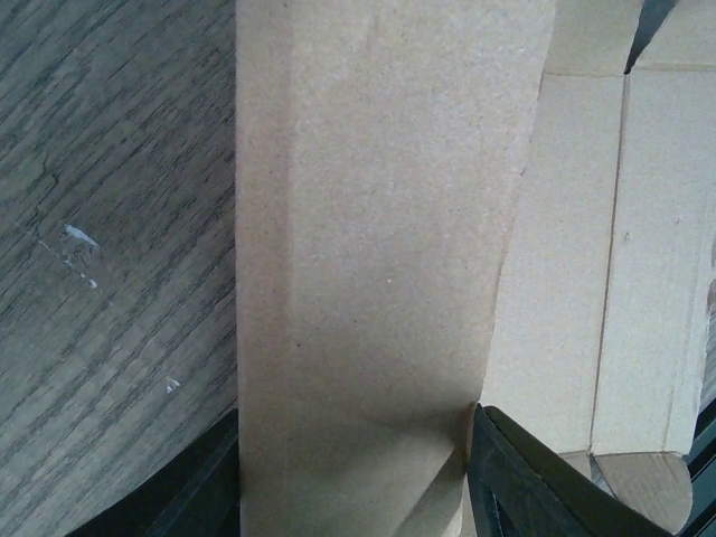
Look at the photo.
(1) Give the depth of the point at (639, 184) relative to the camera. Measure in centimeters.
Solution: 18.4 centimeters
(2) Does the point at (427, 167) fall at a range of less than 3 centimeters from the camera?
Solution: No
(3) whats closer to the camera the point at (172, 237) or the point at (539, 424)
Solution: The point at (172, 237)
